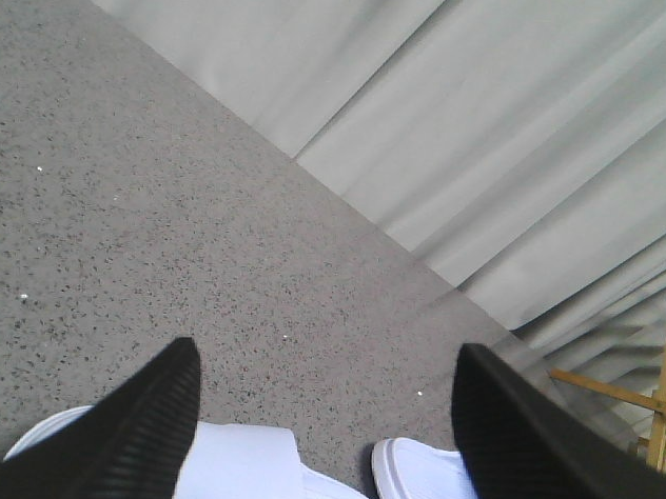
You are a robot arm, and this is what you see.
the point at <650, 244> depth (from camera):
36 in
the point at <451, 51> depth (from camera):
24 in
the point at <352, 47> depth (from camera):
23 in
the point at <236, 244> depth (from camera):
17 in
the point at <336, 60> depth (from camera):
23 in
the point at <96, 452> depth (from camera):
3 in
